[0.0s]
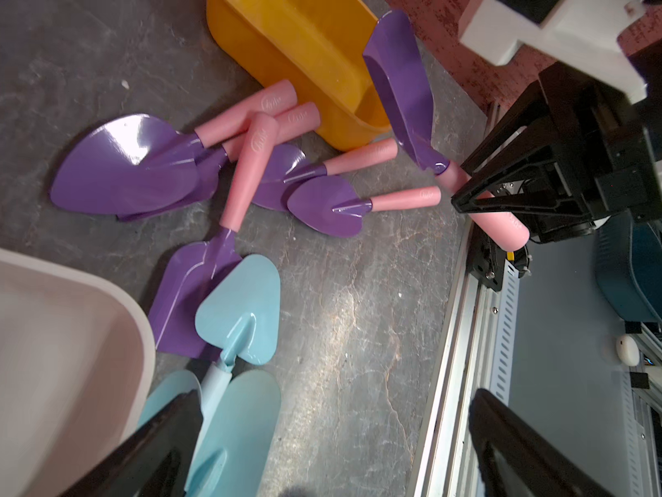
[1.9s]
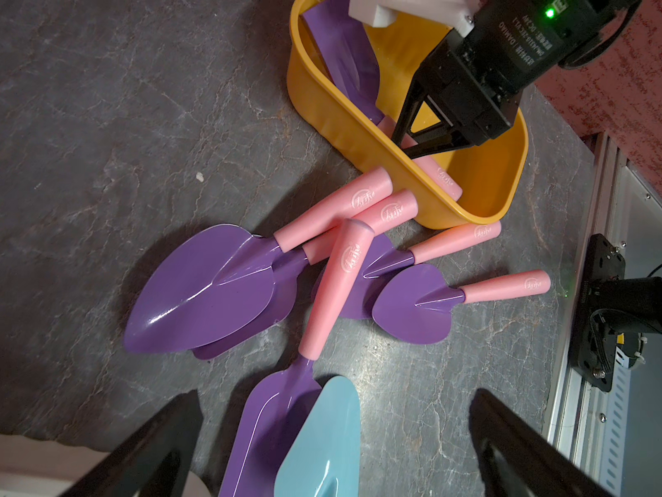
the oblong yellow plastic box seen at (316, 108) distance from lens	23.9 cm
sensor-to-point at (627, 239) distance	45.3 cm
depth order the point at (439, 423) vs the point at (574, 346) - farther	The point at (574, 346)
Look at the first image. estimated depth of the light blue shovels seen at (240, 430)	21.9 cm
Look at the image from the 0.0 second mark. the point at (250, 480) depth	21.0 cm
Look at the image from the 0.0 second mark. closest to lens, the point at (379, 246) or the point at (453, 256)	The point at (379, 246)
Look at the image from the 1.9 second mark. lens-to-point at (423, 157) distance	26.6 cm
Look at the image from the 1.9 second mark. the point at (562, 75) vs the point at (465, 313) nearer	The point at (465, 313)
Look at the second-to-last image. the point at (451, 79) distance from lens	54.3 cm
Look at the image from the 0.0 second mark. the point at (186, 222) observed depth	25.0 cm
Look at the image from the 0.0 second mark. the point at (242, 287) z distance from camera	24.0 cm
